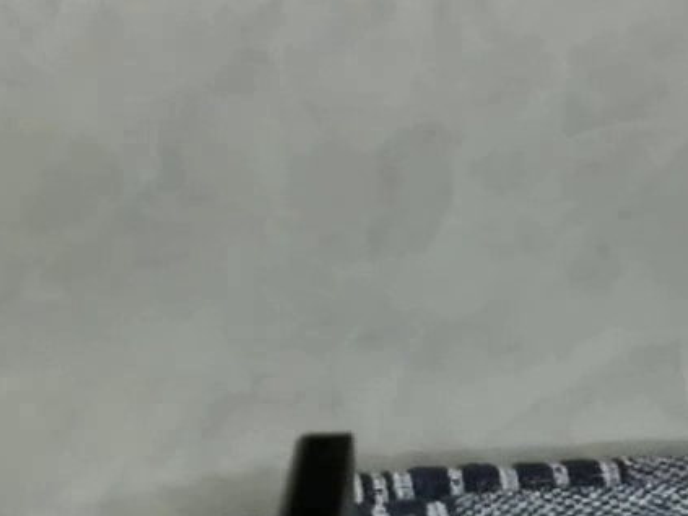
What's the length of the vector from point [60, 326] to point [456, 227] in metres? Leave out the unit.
0.143
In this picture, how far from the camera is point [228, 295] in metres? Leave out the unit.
0.428
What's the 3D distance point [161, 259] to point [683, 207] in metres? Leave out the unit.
0.191
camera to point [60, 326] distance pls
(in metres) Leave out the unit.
0.425
